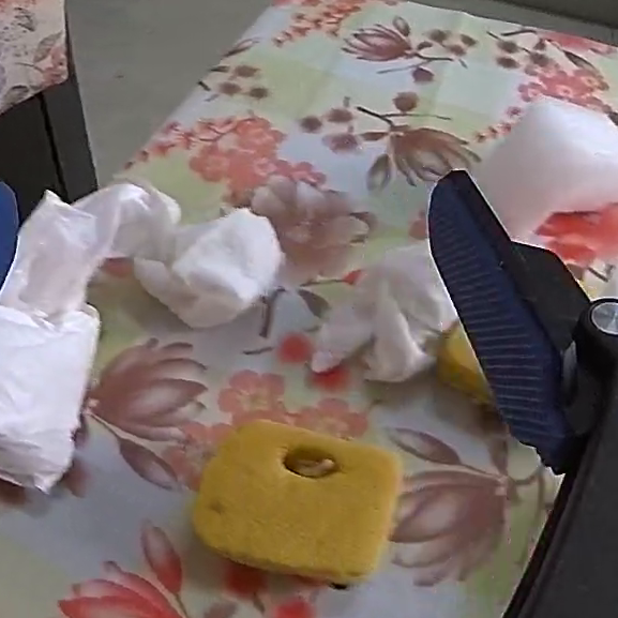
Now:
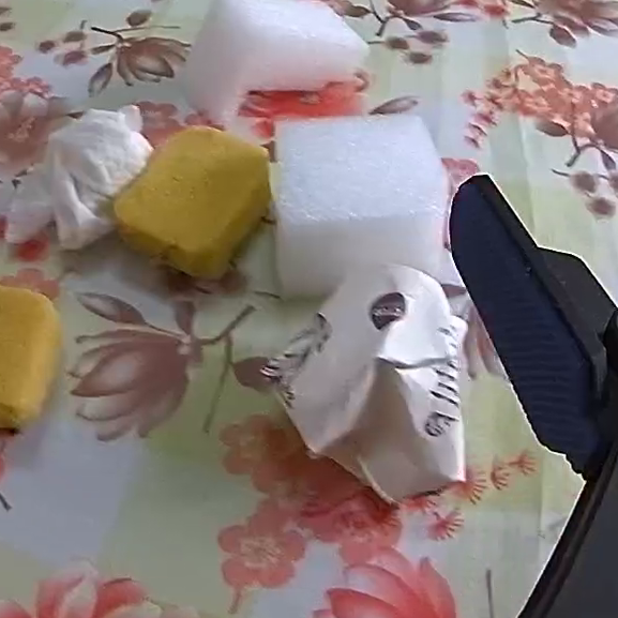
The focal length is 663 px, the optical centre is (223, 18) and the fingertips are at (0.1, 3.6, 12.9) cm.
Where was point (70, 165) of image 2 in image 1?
[401, 297]
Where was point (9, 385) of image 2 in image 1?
[357, 550]
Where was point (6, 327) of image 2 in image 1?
[352, 487]
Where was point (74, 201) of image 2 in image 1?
[405, 338]
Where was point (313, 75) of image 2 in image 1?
[603, 197]
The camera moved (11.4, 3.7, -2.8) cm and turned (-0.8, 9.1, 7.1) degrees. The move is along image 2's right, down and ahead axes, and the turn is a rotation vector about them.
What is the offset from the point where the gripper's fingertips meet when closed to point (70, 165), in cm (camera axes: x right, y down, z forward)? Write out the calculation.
In image 1: (401, 297)
Lens distortion: too large to triangulate
Depth ≈ 28.3 cm
Right of the camera ≈ -6.8 cm
Down from the camera ≈ 6.5 cm
From the fingertips = (right, down, depth) - fingertips = (-6.8, 6.5, 28.3) - (0.1, 3.6, 12.9) = (-6.9, 2.9, 15.4) cm
If I closed now, would that point be between the fingertips? no
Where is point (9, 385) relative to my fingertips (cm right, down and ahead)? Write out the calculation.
In image 1: (357, 550)
Lens distortion: too large to triangulate
Depth ≈ 19.7 cm
Right of the camera ≈ -7.5 cm
Down from the camera ≈ 12.8 cm
From the fingertips = (right, down, depth) - fingertips = (-7.5, 12.8, 19.7) - (0.1, 3.6, 12.9) = (-7.6, 9.2, 6.8) cm
If I closed now, would that point be between the fingertips? no
